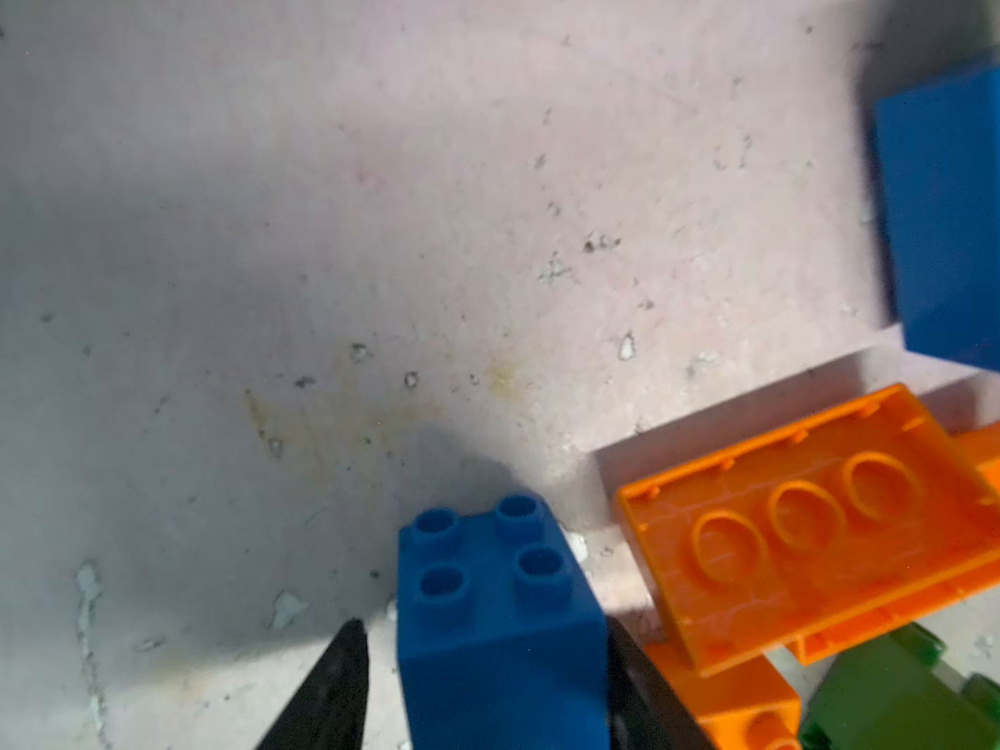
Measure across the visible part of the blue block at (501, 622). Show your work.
True size ≈ 3.2 cm
Edge pixels: (398, 624), (605, 621)
Size in pixels = √((605 - 398)² + (624 - 621)²) = 207 px
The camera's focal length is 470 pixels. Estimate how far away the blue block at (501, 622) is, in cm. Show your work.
Distance = focal length × true size / size in pixels = 470 × 3.2 / 207 = 7.3 cm
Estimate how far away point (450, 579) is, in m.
0.079
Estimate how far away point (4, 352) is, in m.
0.080
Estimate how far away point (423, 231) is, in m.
0.085
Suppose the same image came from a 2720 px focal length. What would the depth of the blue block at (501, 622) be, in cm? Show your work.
Distance = focal length × true size / size in pixels = 2720 × 3.2 / 207 = 42.0 cm
